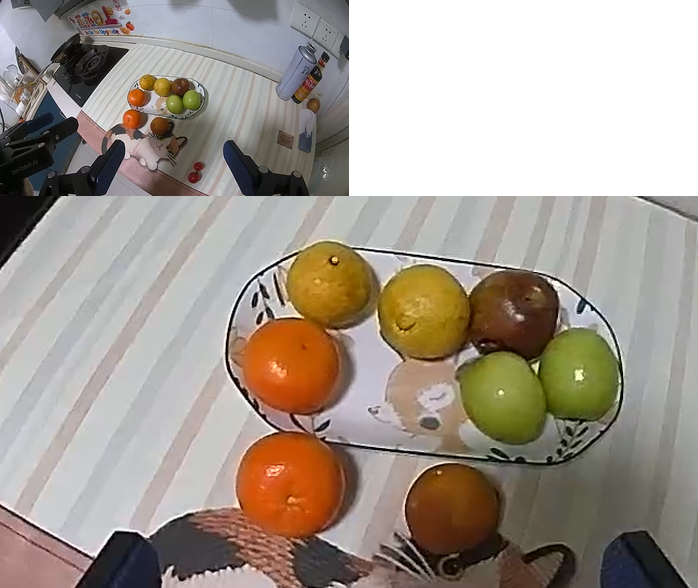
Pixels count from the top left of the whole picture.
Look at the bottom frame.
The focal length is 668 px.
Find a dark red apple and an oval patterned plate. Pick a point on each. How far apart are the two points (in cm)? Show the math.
Dark red apple: pixel (512, 310), depth ~ 43.8 cm
Oval patterned plate: pixel (575, 445), depth ~ 42.9 cm
Gap across the image ~ 10.0 cm
Depth gap = 43.8 - 42.9 = 0.9 cm
Total distance = sqrt(gap across the image**2 + depth gap**2) = sqrt(10.0**2 + 0.9**2) = 10.0 cm
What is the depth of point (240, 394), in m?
0.46
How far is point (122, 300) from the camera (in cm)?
49.3
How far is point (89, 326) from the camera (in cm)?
48.0
